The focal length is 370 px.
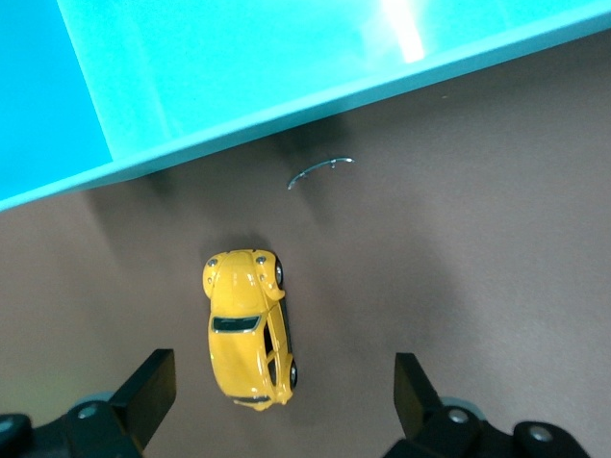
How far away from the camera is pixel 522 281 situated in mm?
211

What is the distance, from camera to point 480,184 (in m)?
0.205

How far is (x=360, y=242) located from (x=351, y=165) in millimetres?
46

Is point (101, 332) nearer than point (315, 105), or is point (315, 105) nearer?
point (315, 105)

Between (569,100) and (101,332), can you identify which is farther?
(101,332)

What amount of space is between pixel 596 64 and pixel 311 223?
168 mm

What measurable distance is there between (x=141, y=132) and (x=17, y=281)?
6.17 inches

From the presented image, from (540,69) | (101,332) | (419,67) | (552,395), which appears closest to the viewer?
(419,67)

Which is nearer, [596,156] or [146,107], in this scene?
[596,156]

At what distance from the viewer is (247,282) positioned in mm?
221

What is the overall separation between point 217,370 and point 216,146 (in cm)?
13.2

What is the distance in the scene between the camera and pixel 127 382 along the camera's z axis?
12.1 cm

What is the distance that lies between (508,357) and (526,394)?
0.027 meters

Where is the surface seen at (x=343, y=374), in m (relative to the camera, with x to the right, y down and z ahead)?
(0.025, 0.096, 0.244)

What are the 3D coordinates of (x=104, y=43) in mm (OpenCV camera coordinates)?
(-124, -114, 230)

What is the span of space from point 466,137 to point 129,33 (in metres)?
0.208

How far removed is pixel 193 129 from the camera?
0.229 meters

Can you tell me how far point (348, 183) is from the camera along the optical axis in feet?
0.718

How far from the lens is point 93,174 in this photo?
13.3 centimetres

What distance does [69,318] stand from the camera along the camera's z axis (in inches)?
10.89

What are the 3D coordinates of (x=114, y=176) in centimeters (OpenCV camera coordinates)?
(-8.1, -2.2, 15.7)

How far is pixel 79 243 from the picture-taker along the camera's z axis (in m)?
0.262

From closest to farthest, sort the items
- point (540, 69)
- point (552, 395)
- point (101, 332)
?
point (540, 69), point (552, 395), point (101, 332)
